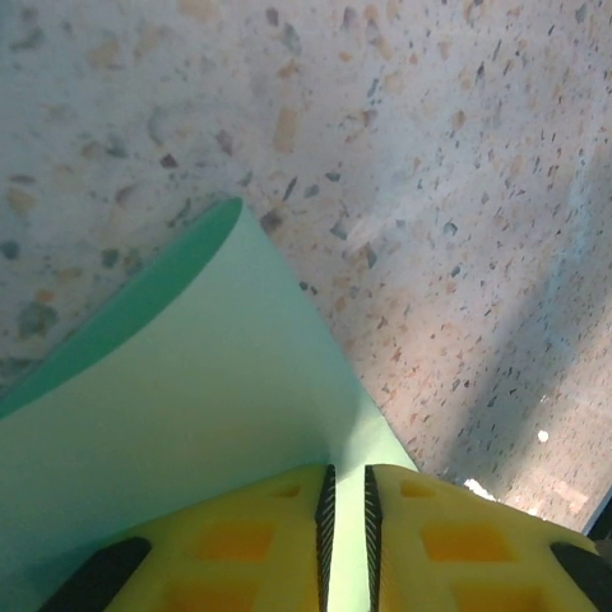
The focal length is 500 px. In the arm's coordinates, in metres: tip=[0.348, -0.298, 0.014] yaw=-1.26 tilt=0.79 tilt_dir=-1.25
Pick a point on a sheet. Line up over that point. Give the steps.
Sheet: at (189, 383)
Where the gripper would land: (338, 479)
Error right in the picture ≈ -0.026 m
Error up in the picture ≈ 0.036 m
Picture right, in the arm's axes = (cos(yaw), sin(yaw)) = (cos(-1.26), sin(-1.26)) = (0.306, -0.952)
Picture up, in the arm's axes = (-sin(yaw), cos(yaw)) = (0.952, 0.306)
Move = error right × picture right + error up × picture up = -0.026 × (0.306, -0.952) + 0.036 × (0.952, 0.306) = (0.026, 0.036) m
Target = tip + move = (0.348, -0.298) + (0.026, 0.036) = (0.374, -0.262) m
Length of the move = √(0.026² + 0.036²) = 0.044 m
Lined up before moving (within 0.02 m)? 0.044 ≥ 0.02, so no
